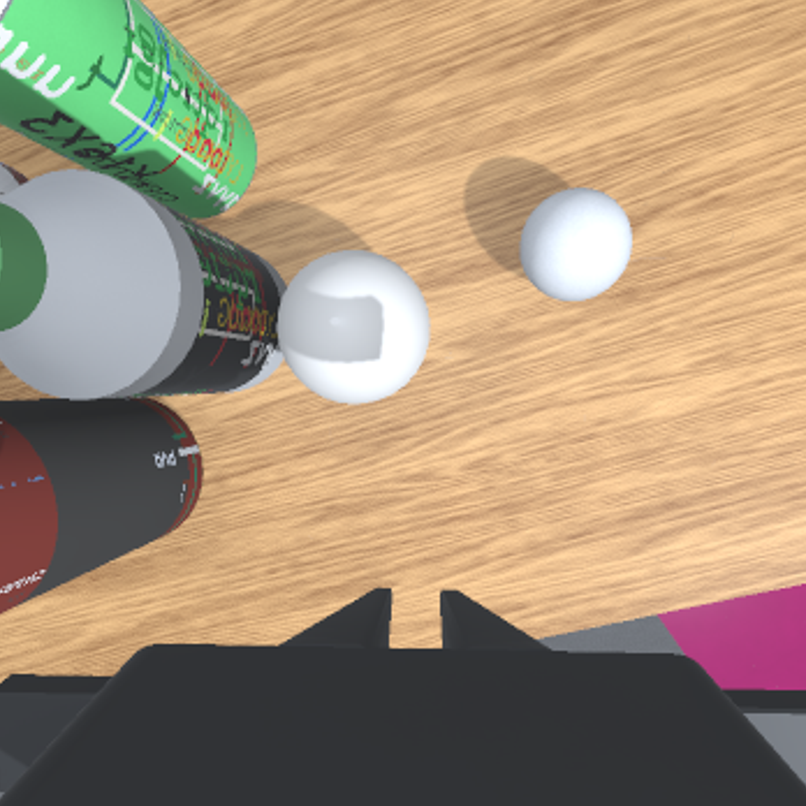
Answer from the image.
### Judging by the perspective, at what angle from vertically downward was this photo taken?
9°

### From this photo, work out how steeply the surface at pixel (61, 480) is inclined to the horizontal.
90°

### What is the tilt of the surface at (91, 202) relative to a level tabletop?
55°

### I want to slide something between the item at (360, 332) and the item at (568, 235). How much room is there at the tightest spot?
3.8 centimetres

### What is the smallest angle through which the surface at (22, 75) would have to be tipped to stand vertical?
0°

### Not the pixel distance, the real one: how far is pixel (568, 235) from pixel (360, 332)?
7.7 centimetres

